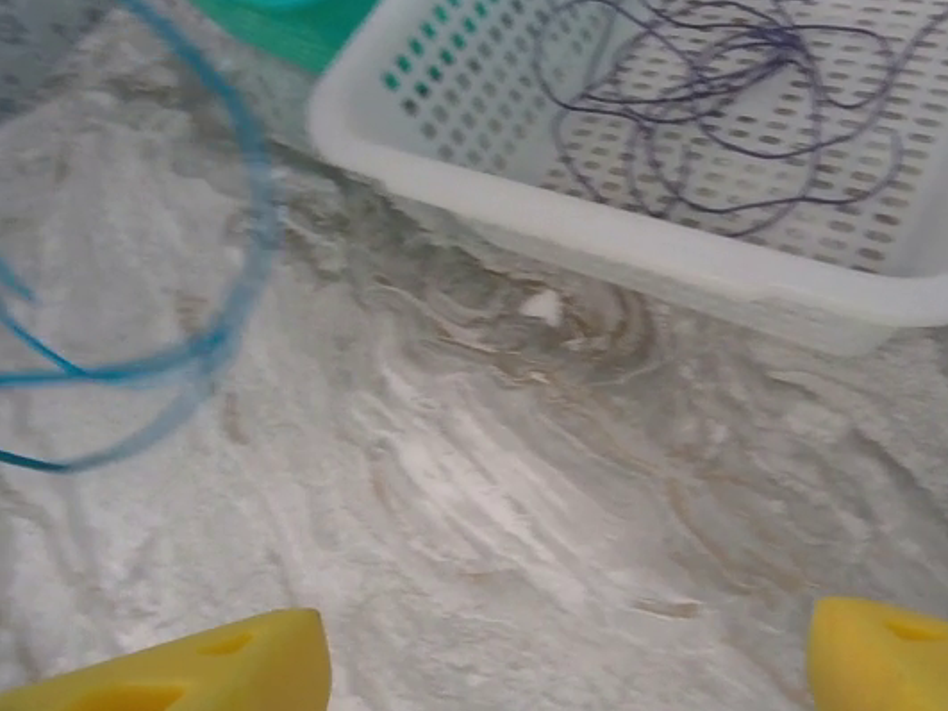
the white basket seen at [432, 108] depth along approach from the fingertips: 26.7 centimeters
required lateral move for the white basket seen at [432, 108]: Left
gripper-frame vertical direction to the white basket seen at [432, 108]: Up
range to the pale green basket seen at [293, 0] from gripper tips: 32.9 centimeters
